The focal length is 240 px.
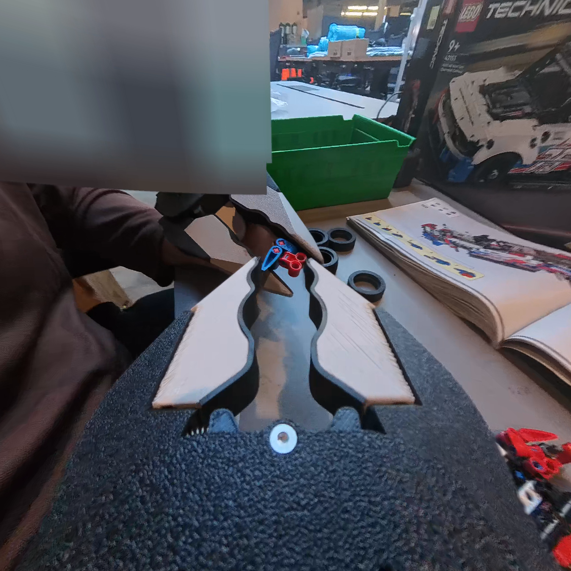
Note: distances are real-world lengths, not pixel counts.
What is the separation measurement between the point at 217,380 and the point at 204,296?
233mm

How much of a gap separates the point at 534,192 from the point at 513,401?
0.310 meters

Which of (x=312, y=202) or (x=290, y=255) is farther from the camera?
(x=312, y=202)

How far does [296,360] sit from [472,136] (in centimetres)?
46.9

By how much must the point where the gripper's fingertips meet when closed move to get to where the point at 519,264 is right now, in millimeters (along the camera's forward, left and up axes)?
(127, -274, 10)

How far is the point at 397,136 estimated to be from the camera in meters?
0.415

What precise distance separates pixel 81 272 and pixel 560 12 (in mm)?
700

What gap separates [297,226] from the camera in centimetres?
16.1

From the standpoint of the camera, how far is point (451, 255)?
11.91 inches

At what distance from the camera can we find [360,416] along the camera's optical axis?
0.209 feet

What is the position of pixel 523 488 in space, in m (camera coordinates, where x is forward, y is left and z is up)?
(0.142, -0.142, -0.121)

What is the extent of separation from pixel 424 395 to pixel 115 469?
7.5cm

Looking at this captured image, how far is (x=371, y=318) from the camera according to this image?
3.58 inches

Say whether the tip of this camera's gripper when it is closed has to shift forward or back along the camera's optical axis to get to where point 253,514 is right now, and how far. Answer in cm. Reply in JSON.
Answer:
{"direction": "back", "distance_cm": 11.1}

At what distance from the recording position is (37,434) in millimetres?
167

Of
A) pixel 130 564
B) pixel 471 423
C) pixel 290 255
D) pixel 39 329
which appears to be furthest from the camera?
pixel 39 329

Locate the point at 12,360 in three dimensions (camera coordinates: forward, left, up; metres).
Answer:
(0.176, 0.200, -0.055)

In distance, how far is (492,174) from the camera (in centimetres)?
38.1

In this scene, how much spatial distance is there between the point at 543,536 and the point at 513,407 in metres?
0.096

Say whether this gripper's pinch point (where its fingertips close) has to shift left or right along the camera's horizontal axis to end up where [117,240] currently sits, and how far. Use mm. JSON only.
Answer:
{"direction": "left", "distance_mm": 212}

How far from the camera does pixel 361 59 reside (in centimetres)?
236.6

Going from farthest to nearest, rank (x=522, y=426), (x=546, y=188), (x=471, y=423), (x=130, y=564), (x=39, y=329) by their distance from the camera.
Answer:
(x=546, y=188) → (x=39, y=329) → (x=522, y=426) → (x=471, y=423) → (x=130, y=564)

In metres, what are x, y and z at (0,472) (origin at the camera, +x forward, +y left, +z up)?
(0.147, 0.175, -0.115)

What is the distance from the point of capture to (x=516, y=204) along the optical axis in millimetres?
358

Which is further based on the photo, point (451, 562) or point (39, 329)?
point (39, 329)

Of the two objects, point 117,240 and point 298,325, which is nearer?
point 298,325

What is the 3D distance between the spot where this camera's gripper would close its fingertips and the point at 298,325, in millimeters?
116
